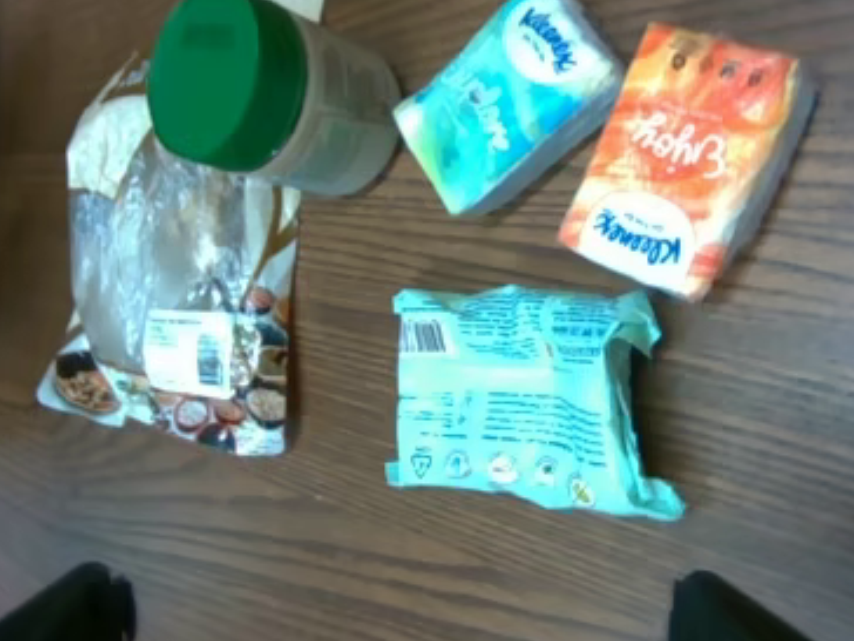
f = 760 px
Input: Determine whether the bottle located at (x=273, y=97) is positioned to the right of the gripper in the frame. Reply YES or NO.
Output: NO.
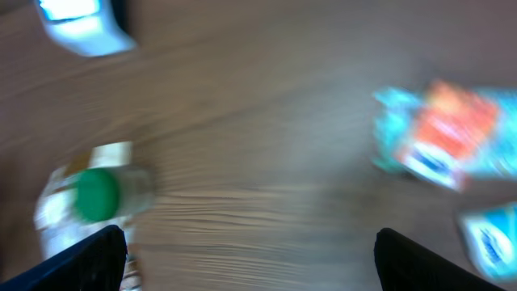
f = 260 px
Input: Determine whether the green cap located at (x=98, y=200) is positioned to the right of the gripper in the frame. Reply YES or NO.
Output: NO.
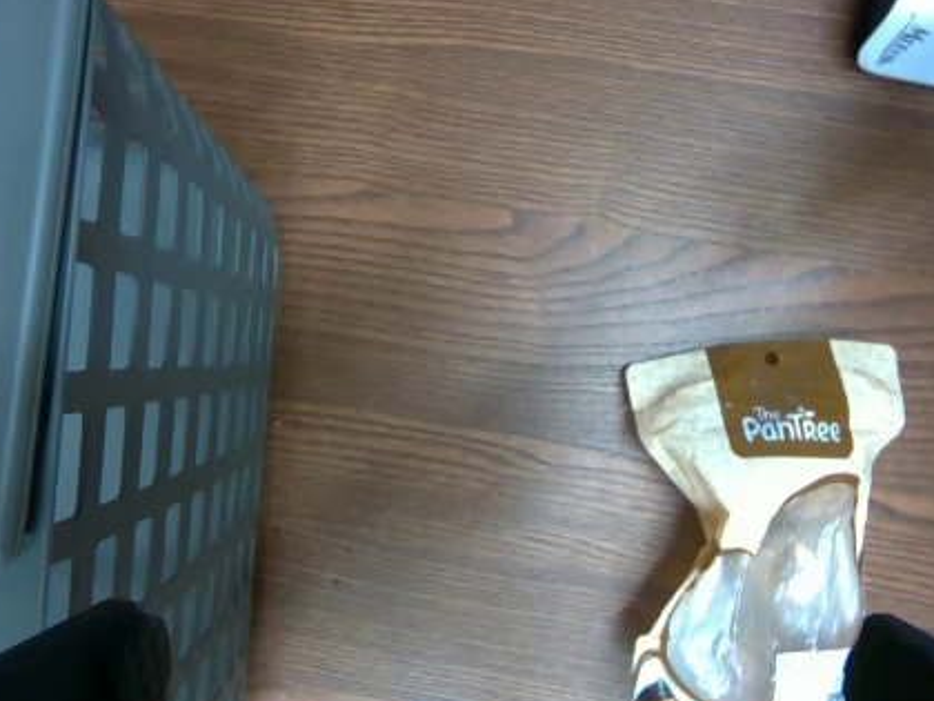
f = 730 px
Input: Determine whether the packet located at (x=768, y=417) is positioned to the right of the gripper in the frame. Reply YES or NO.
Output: YES.
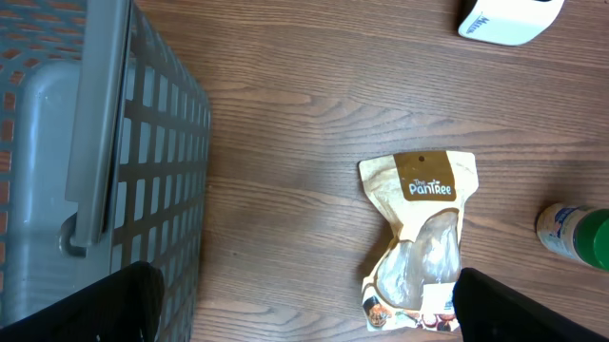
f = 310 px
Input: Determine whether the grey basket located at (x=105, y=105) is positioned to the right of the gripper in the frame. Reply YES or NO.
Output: NO.
